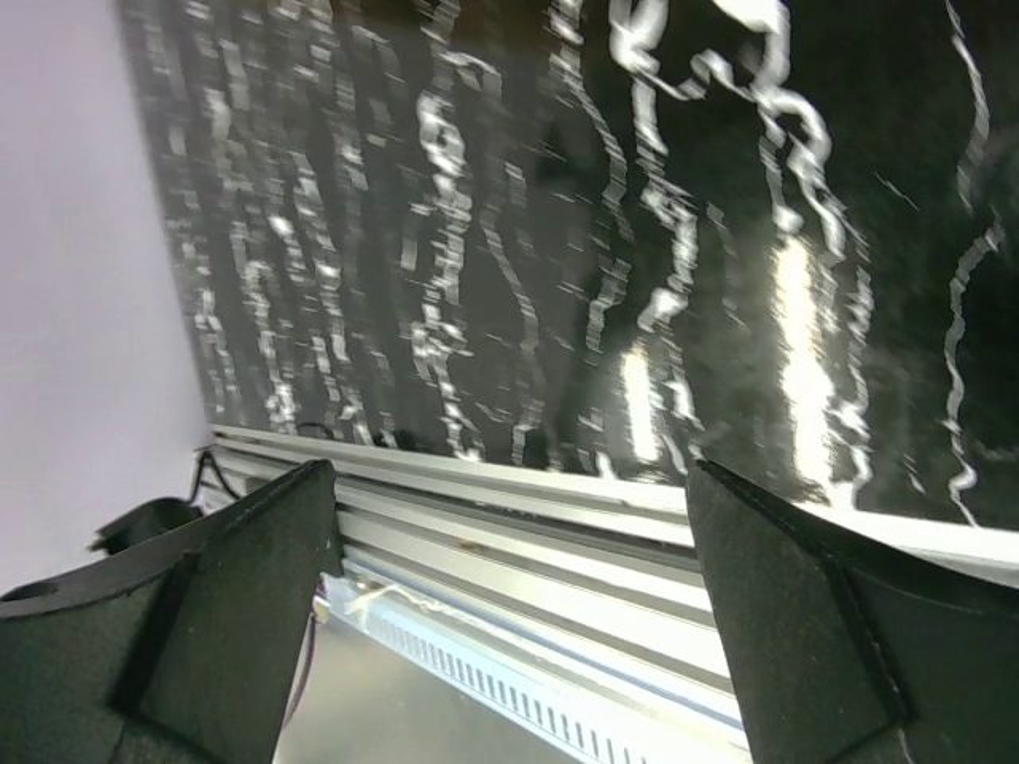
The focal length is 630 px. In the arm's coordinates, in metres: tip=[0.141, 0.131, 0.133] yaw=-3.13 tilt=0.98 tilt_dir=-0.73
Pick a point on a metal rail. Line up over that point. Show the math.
Metal rail: pixel (526, 549)
Spot straight below the gripper: (758, 378)
Error right in the image: about -0.125 m
Error up in the image: about -0.123 m
Image right, in the arm's axes = (cos(yaw), sin(yaw)) = (cos(-3.13), sin(-3.13)) = (-1.000, -0.012)
Image up, in the arm's axes = (-sin(yaw), cos(yaw)) = (0.012, -1.000)
Move = error right * image right + error up * image up = -0.125 * (-1.000, -0.012) + (-0.123) * (0.012, -1.000) = (0.124, 0.124) m
New position = tip + move = (0.141, 0.131) + (0.124, 0.124) = (0.265, 0.255) m
Length of the move = sqrt(0.124^2 + 0.124^2) = 0.175 m
Lined up to begin with (within 0.02 m)? 0.175 >= 0.02, so no
